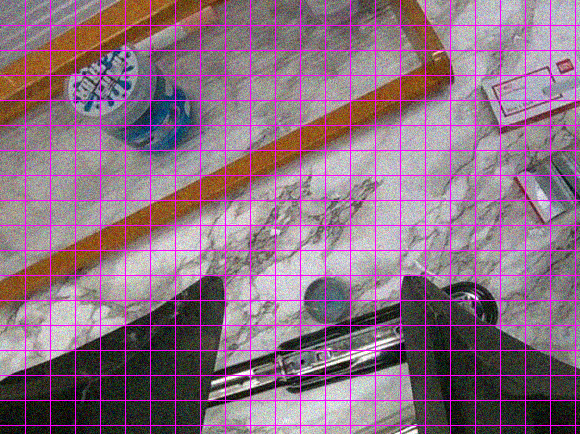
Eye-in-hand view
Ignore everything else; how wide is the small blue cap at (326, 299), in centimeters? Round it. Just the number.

3

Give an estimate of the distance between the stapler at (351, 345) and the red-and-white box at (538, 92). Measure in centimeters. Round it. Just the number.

22

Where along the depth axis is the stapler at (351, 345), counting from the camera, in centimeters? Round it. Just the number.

32

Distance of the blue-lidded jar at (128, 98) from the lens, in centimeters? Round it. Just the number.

33

